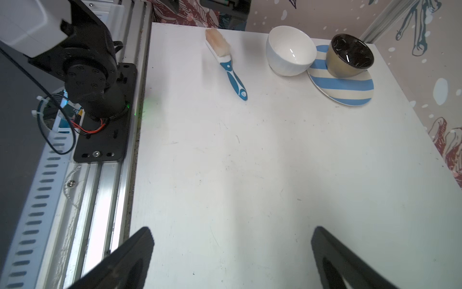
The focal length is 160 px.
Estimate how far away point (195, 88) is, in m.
0.36
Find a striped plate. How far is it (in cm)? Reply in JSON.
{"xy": [342, 92], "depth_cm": 42.6}
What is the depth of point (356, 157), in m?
0.36
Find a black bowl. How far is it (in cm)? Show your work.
Location: (350, 55)
Edge pixels: (338, 77), (359, 39)
Size in the image = √((359 − 338)² + (77 − 39)²) = 43 px
Actual size ≈ 11.2 cm
Distance = focal length × actual size / size in the image = 160 × 11.2 / 43 = 41.7 cm
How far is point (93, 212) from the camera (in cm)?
24.5
